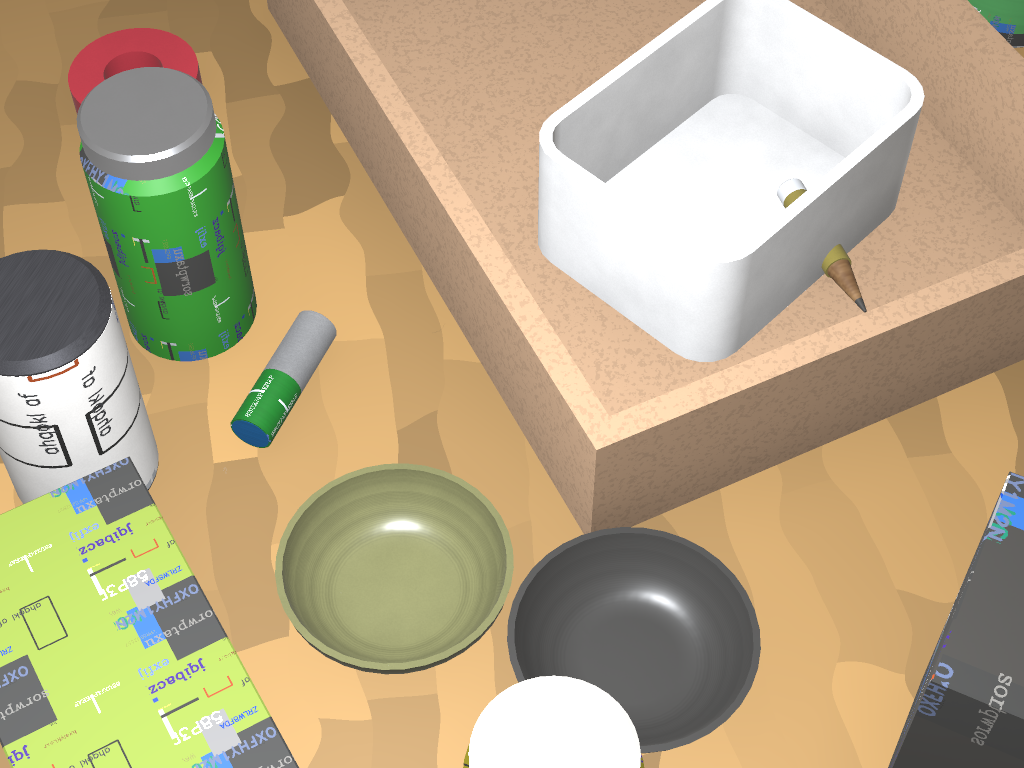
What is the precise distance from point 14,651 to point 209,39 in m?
0.430

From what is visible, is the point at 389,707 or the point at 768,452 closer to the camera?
the point at 389,707

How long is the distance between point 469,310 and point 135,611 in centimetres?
22.9

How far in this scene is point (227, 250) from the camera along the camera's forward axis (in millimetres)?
775

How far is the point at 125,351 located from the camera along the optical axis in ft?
2.352

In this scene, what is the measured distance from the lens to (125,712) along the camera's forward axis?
636mm

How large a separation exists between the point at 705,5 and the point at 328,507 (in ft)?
1.069

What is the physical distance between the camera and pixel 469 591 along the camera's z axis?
0.740 meters

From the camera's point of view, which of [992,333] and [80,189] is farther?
[80,189]

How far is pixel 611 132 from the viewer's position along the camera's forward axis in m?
0.858

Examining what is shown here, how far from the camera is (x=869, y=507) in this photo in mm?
772

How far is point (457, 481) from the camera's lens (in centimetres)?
74.8

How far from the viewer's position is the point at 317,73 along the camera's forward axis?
0.920 m

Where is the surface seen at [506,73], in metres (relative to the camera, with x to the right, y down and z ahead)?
(-0.003, -0.172, 0.939)

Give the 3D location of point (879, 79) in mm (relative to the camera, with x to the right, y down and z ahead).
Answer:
(183, -151, 842)

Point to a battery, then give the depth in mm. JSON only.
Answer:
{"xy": [283, 379], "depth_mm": 791}

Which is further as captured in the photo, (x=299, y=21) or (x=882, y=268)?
(x=299, y=21)

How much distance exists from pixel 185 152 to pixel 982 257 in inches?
15.89
